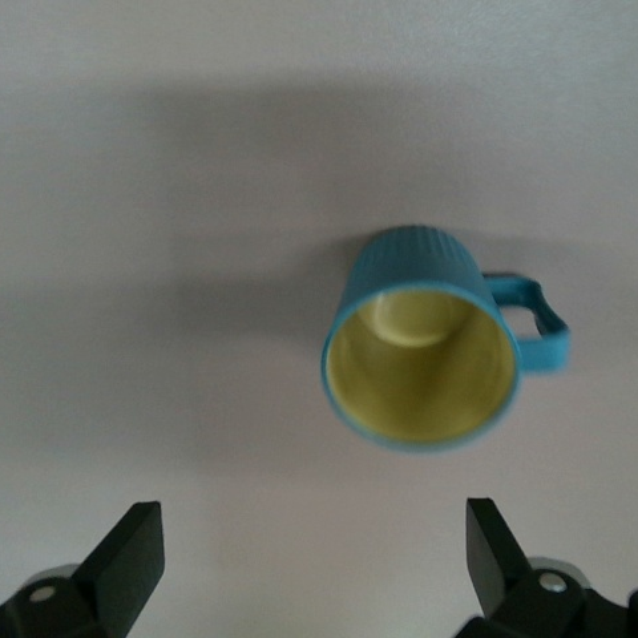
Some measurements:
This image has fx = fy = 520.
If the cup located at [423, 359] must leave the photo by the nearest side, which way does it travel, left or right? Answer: right
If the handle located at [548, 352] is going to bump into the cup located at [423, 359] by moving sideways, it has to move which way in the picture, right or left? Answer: left
